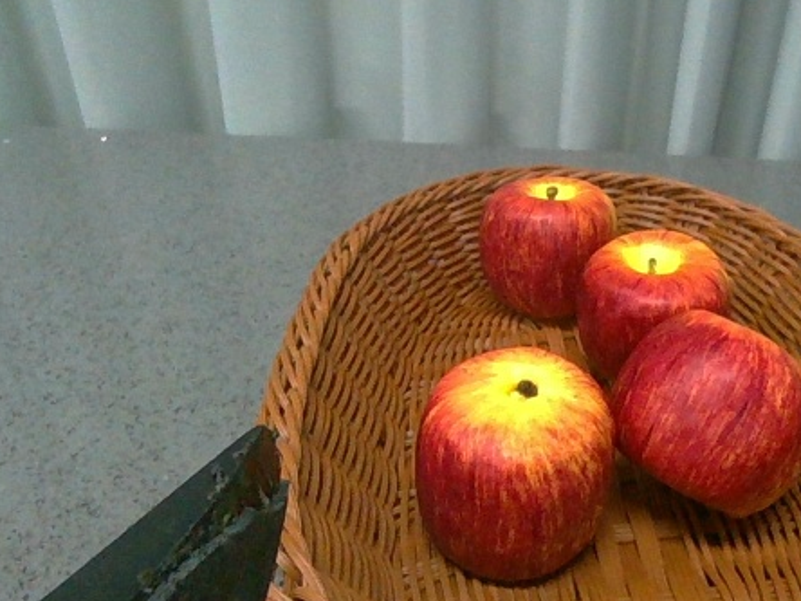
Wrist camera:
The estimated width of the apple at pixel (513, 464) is 64 millimeters.
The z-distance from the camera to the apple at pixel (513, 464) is 217 millimeters.
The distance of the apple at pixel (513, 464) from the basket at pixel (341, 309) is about 117 millimeters.
